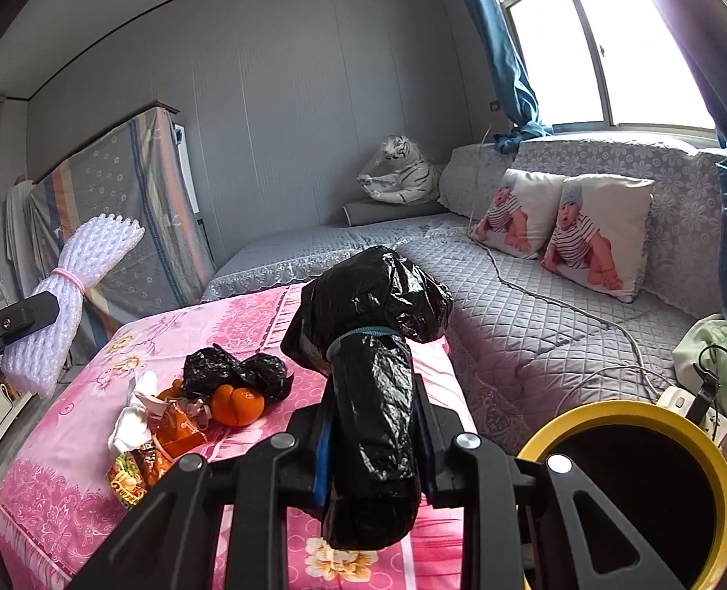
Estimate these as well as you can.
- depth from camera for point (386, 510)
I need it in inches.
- 2.8 inches.
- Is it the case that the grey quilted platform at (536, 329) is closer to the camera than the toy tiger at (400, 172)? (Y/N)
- Y.
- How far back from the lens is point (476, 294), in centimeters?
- 77.7 centimeters.
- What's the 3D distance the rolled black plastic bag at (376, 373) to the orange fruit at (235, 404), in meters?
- 0.247 meters.
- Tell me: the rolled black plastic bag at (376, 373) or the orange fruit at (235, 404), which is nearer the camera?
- The rolled black plastic bag.
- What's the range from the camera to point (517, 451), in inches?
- 19.5 inches.
